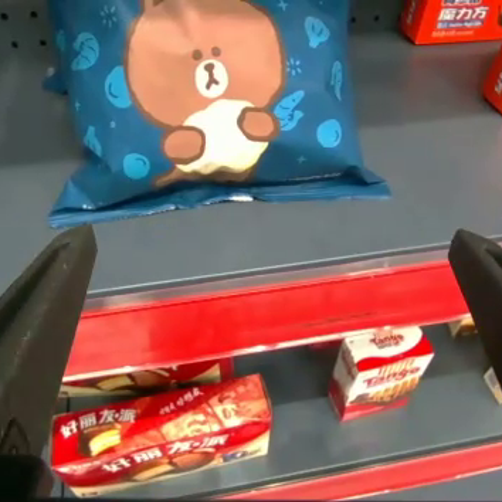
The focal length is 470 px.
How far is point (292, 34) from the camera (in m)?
0.253
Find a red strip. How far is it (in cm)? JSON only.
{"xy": [445, 467], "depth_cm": 65.5}
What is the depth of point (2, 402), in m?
0.073
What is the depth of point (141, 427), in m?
0.514
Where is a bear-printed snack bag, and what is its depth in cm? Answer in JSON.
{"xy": [206, 80], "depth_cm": 24.4}
